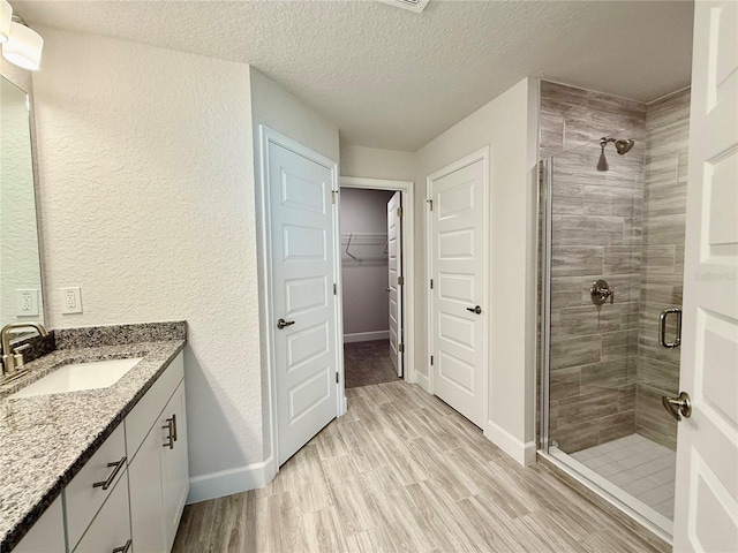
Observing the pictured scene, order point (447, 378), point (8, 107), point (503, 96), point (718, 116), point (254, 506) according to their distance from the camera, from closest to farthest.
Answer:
point (718, 116) < point (8, 107) < point (254, 506) < point (503, 96) < point (447, 378)

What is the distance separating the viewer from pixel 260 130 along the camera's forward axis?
5.78 ft

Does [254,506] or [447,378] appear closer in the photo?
[254,506]

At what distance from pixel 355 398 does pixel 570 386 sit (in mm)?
1800

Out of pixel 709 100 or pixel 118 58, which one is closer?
pixel 709 100

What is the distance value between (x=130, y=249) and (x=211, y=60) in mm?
1097

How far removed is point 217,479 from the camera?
171 cm

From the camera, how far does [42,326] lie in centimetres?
133

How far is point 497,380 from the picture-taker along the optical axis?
2.19m

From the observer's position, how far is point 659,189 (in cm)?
207

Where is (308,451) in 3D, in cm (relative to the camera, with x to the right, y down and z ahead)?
(-43, 123, 213)

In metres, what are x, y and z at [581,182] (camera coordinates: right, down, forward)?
(1.42, -0.63, 2.02)

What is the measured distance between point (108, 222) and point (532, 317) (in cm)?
245

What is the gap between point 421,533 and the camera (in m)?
1.47

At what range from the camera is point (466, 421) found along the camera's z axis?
2510 mm

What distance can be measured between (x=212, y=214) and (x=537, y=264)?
199cm

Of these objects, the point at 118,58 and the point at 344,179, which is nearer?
the point at 118,58

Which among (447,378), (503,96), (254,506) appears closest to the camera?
(254,506)

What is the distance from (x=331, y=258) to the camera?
249 cm

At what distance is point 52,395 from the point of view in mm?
990

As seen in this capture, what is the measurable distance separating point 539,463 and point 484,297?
1124 millimetres

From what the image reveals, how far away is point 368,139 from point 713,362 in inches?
107

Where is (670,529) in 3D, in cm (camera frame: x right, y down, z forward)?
(136, 114, 137)
